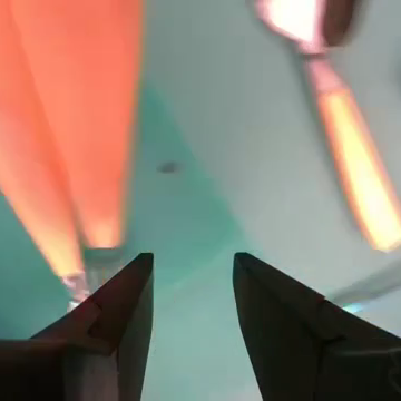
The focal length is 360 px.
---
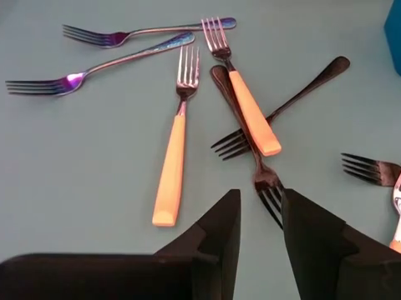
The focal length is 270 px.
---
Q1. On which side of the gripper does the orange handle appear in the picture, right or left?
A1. right

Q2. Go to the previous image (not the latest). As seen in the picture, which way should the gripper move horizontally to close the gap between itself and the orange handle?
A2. right

